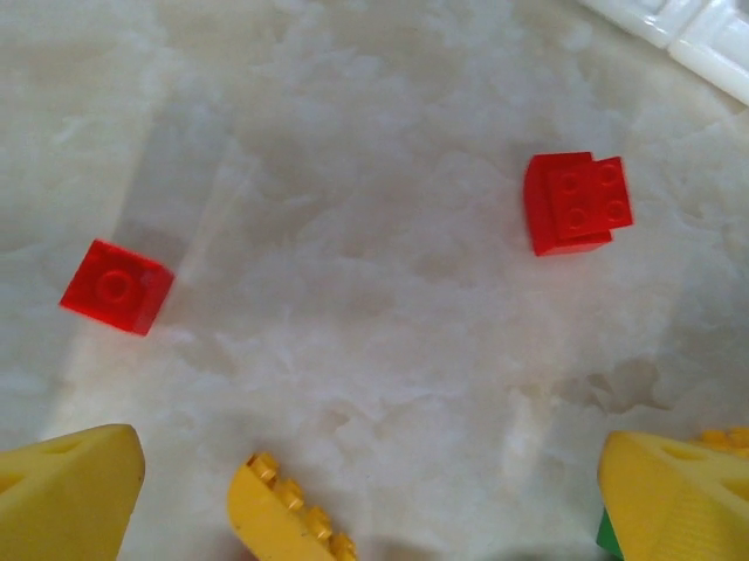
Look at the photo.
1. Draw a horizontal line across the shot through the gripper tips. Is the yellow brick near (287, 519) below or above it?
In the shot, the yellow brick near (287, 519) is below the gripper tips.
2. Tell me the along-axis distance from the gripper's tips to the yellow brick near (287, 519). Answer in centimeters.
4.7 centimeters ahead.
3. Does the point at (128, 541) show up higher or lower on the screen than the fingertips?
The point at (128, 541) is lower in the camera image.
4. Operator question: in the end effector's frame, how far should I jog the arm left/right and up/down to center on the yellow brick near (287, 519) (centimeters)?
The gripper should go 3.1 centimeters to the left and 8.3 centimeters down.
